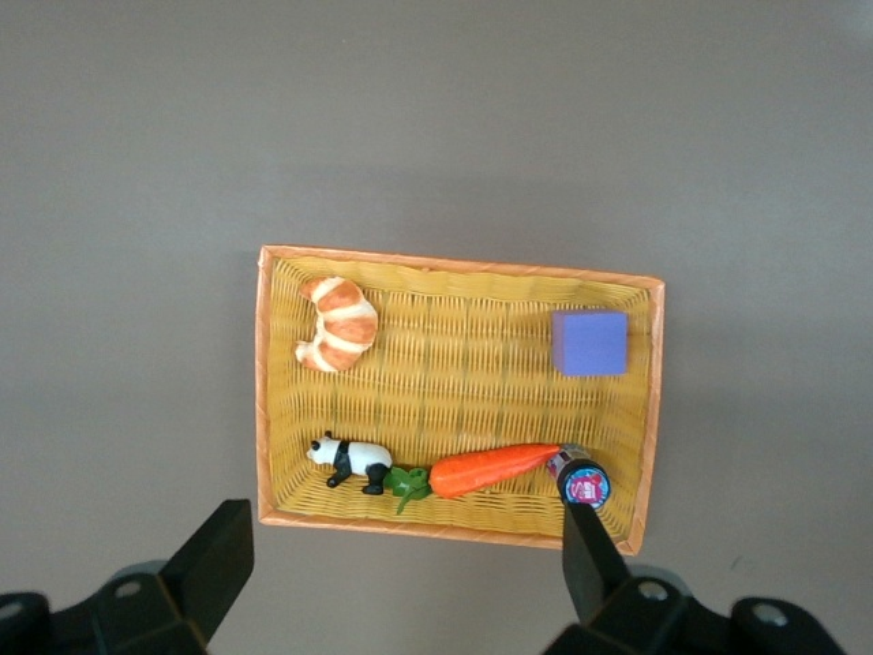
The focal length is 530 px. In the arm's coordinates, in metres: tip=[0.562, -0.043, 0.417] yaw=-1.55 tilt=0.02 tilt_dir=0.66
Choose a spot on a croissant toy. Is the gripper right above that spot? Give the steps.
Croissant toy: at (347, 321)
Spot straight below the gripper: (436, 362)
Error right in the image ≈ -0.087 m
Error up in the image ≈ 0.049 m
Image right, in the arm's axes = (cos(yaw), sin(yaw)) = (cos(-1.55), sin(-1.55)) = (0.021, -1.000)
Image up, in the arm's axes = (-sin(yaw), cos(yaw)) = (1.000, 0.021)
Move = error right × image right + error up × image up = -0.087 × (0.021, -1.000) + 0.049 × (1.000, 0.021) = (0.047, 0.088) m
Target = tip + move = (0.562, -0.043) + (0.047, 0.088) = (0.609, 0.045) m
Length of the move = √(0.047² + 0.088²) = 0.100 m
Lined up (within 0.02 m)? 0.100 ≥ 0.02, so no
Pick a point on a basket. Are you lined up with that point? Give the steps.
Basket: at (456, 375)
Spot straight below the gripper: (436, 362)
Error right in the image ≈ 0.022 m
Error up in the image ≈ -0.015 m
Image right, in the arm's axes = (cos(yaw), sin(yaw)) = (cos(-1.55), sin(-1.55)) = (0.021, -1.000)
Image up, in the arm's axes = (-sin(yaw), cos(yaw)) = (1.000, 0.021)
Move = error right × image right + error up × image up = 0.022 × (0.021, -1.000) + (-0.015) × (1.000, 0.021) = (-0.015, -0.022) m
Target = tip + move = (0.562, -0.043) + (-0.015, -0.022) = (0.547, -0.065) m
Length of the move = √((-0.015)² + (-0.022)²) = 0.027 m
Lined up (within 0.02 m)? 0.027 ≥ 0.02, so no
